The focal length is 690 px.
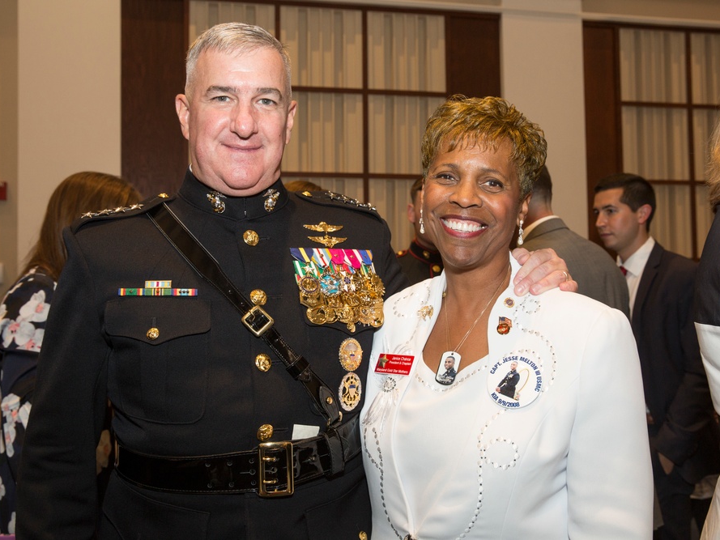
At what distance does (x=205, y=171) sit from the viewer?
1607mm

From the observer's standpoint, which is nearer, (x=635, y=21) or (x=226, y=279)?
(x=226, y=279)

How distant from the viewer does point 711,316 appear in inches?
61.3

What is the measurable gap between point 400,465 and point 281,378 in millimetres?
328

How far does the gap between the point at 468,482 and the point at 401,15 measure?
4862 mm

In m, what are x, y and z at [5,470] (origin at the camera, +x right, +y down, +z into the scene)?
(-1.23, 0.70, 2.40)

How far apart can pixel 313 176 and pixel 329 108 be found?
1.86ft

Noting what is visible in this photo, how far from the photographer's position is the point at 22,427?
2.30m

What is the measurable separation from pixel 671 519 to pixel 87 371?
9.41ft

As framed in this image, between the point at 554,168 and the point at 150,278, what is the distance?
4.70 m

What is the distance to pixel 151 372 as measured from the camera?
149 cm

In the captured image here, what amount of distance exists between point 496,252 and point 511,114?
32 centimetres

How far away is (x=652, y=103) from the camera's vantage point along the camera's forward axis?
6.07m

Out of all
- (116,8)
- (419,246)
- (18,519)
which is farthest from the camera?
(116,8)

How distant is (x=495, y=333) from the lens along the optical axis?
1547mm

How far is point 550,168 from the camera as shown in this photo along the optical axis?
5.68 meters

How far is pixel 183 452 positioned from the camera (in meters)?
1.47

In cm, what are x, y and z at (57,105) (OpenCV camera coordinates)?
(-212, -116, 487)

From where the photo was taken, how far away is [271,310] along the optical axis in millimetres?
1570

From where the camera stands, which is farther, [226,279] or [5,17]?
[5,17]

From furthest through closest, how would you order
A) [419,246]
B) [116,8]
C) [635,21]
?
[635,21] > [116,8] > [419,246]

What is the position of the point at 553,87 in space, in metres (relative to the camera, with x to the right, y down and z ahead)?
(1.59, -1.50, 5.70)

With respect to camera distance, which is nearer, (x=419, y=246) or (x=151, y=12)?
(x=419, y=246)
